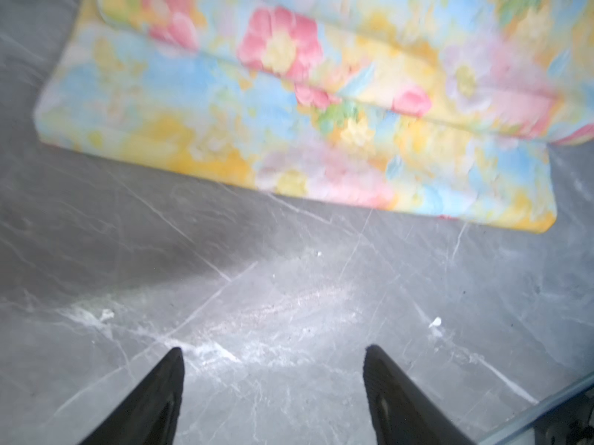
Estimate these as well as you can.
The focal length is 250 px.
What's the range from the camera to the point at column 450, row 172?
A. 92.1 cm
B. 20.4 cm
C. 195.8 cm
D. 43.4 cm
B.
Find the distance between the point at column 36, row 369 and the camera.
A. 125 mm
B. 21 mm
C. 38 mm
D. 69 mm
A.
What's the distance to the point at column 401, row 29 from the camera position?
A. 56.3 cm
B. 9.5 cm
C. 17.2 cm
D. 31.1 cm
C.
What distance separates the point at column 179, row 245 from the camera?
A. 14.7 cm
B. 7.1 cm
A.
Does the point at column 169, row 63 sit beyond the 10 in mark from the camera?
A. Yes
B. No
B.
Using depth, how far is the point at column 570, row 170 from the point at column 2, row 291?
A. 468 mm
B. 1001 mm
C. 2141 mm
A.
